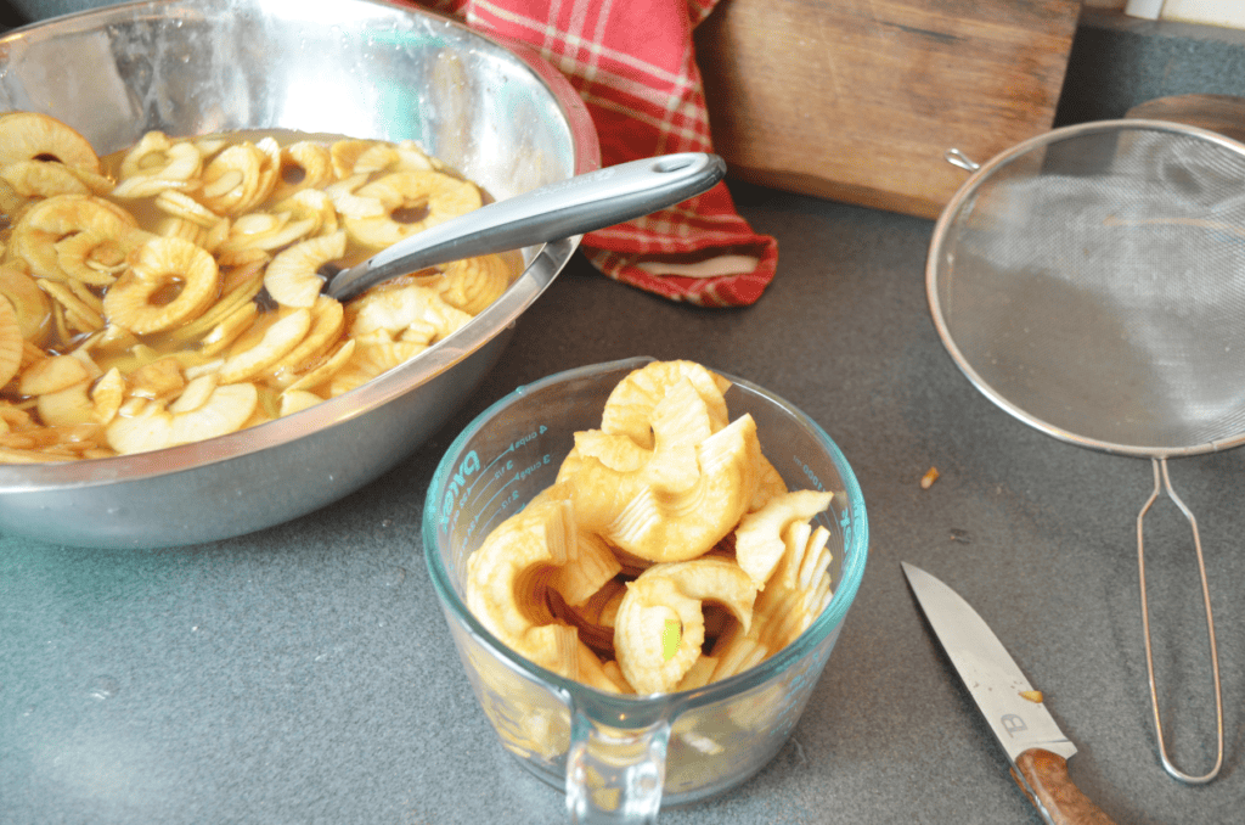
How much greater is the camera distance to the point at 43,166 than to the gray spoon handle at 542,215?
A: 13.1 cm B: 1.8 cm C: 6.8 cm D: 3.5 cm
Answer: A
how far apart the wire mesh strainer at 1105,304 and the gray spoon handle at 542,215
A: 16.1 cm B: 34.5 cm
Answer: B
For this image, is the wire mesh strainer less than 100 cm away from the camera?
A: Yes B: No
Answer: A
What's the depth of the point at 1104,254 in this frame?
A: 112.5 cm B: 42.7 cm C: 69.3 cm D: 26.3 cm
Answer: C
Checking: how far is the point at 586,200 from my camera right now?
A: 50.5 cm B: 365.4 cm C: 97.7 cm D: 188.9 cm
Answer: A
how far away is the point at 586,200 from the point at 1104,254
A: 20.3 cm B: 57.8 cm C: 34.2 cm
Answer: C
